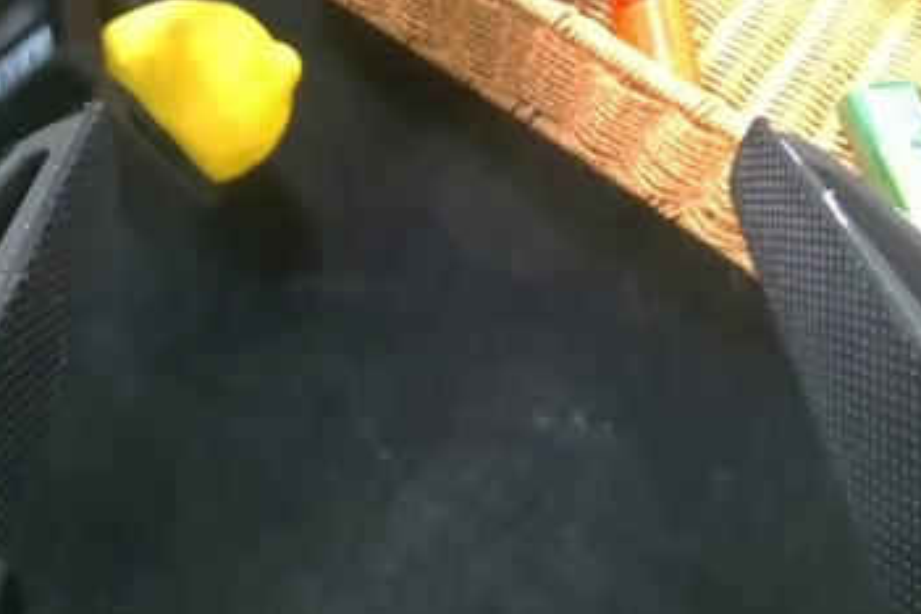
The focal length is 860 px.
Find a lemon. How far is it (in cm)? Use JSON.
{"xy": [203, 85], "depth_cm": 27.5}
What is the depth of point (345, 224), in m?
0.33
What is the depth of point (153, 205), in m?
0.33
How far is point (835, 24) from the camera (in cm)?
37.8
